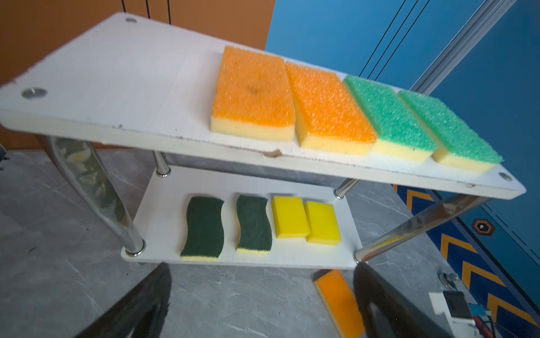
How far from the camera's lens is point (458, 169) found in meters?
0.209

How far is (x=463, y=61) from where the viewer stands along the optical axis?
57.6cm

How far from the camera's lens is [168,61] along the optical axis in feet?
0.648

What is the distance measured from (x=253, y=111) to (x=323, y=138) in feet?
0.201

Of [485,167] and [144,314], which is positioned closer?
[144,314]

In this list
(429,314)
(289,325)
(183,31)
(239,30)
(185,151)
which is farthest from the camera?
(429,314)

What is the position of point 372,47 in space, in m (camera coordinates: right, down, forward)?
(0.306, -0.308, 0.525)

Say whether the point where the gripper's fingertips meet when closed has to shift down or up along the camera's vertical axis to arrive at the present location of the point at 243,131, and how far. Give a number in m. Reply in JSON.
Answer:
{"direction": "up", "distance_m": 0.076}

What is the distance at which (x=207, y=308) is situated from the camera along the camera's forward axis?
361mm

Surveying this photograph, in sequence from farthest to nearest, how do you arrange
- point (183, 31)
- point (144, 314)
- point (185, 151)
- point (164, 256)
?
point (164, 256)
point (183, 31)
point (185, 151)
point (144, 314)

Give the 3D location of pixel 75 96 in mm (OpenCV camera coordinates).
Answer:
(-136, -47, 136)

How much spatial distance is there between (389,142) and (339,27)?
416mm

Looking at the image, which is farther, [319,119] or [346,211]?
[346,211]

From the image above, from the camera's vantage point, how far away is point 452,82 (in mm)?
602

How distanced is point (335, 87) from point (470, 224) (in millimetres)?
703

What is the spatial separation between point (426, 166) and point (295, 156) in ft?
0.486

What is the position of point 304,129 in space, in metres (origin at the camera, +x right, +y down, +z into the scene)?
(0.035, -0.029, 0.160)

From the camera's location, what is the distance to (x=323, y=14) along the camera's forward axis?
1.425ft

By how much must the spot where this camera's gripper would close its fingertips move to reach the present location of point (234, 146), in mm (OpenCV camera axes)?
(-22, -65, 52)

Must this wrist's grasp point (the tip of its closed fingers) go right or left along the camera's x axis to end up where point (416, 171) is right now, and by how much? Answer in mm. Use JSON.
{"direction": "right", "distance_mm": 151}

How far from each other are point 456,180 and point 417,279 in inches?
18.56

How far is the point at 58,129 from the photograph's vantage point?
127 mm

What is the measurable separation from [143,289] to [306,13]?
1.720ft

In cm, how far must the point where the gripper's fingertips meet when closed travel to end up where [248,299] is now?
35.9

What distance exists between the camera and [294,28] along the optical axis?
439mm

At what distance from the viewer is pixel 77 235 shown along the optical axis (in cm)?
37.9

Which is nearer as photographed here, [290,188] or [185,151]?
[185,151]
